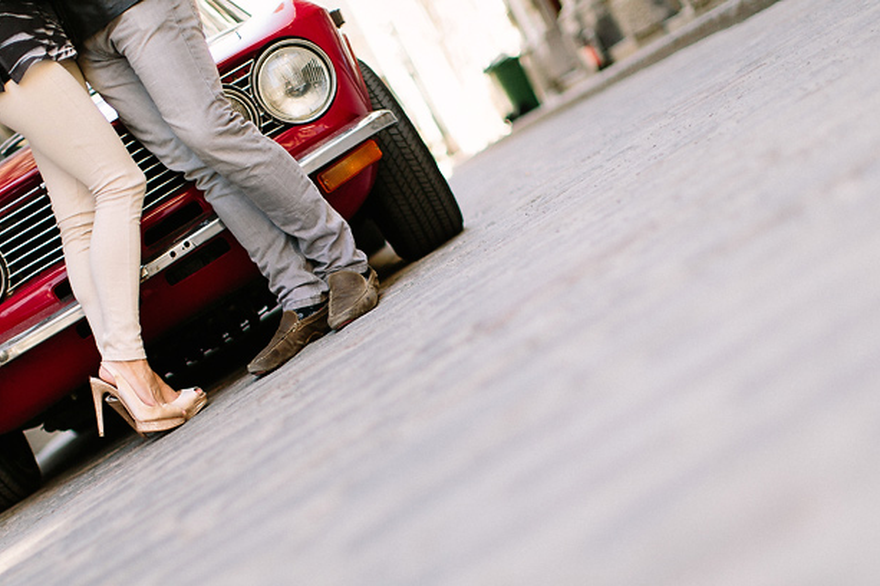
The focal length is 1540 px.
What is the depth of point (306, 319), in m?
3.695
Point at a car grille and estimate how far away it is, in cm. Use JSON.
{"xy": [39, 224], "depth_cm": 378.2}
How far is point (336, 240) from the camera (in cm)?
372.1
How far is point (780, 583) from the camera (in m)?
1.757
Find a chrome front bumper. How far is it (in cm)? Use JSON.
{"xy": [75, 313], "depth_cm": 368.0}
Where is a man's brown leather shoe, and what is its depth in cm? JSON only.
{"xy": [289, 341], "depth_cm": 367.9}
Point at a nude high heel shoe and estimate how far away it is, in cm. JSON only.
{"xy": [141, 408], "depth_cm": 361.1}
